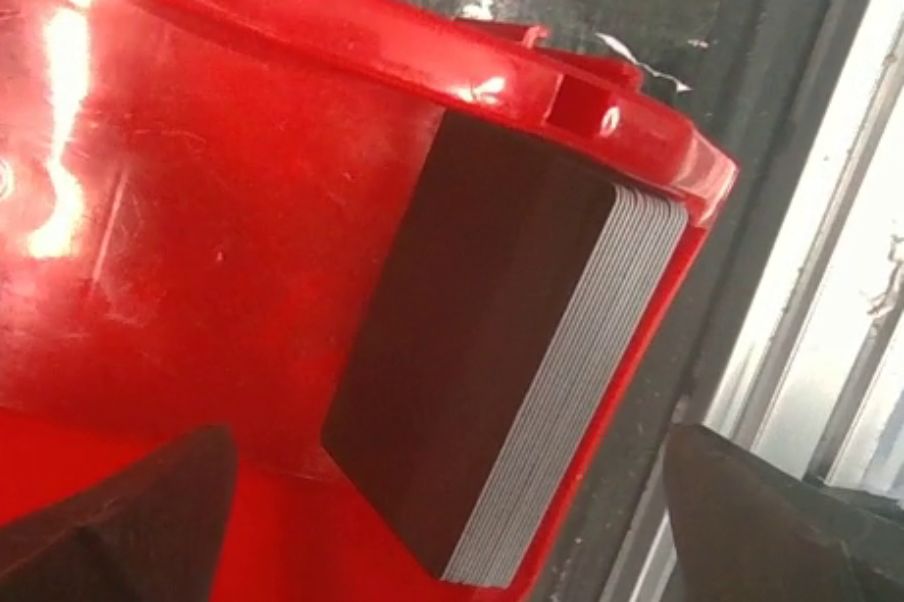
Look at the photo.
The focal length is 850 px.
How much further along its pointing direction must the tool tip go to reach the level of the red bin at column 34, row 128?
A) 12.7 cm
B) 5.8 cm
C) 2.6 cm
D) 27.9 cm
B) 5.8 cm
Tell me if the tool tip is pointed at the red bin with no more than 3 cm of miss.
A) Yes
B) No
B) No
